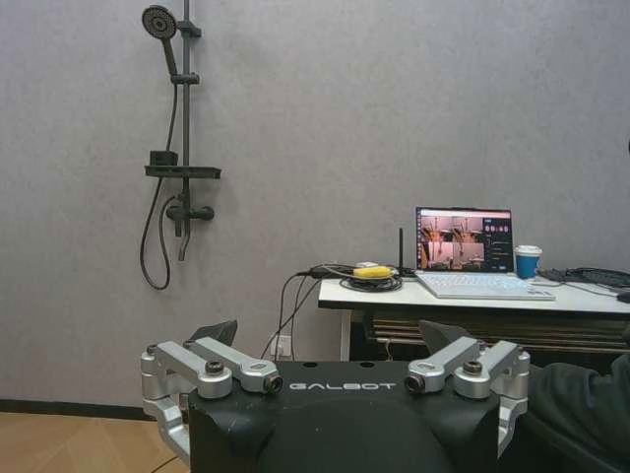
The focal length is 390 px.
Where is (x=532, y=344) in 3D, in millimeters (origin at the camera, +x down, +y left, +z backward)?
(299, -628, -1084)

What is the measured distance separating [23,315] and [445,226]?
1842 millimetres

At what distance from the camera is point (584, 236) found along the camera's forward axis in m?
1.507

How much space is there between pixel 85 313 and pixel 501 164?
186.1 centimetres

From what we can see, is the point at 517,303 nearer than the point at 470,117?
Yes

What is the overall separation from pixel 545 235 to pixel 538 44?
0.725 metres

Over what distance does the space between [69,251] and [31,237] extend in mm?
185

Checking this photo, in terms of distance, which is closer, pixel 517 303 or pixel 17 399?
pixel 517 303

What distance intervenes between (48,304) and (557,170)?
2.206m

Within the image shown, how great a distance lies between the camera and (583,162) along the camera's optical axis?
1.477 m

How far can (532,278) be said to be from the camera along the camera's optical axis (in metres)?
1.356

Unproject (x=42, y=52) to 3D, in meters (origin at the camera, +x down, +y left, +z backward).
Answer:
(-0.772, 1.108, -1.586)

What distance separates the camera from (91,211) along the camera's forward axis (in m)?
1.639

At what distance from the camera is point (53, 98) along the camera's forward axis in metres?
1.601

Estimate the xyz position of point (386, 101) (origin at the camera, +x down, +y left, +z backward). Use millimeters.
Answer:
(-536, -298, -1506)

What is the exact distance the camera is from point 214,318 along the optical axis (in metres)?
1.650

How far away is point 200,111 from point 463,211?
1093mm

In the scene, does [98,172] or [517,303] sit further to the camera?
[98,172]

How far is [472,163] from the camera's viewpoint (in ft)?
4.946

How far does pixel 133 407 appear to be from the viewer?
1.725 m

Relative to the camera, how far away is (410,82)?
1491 millimetres
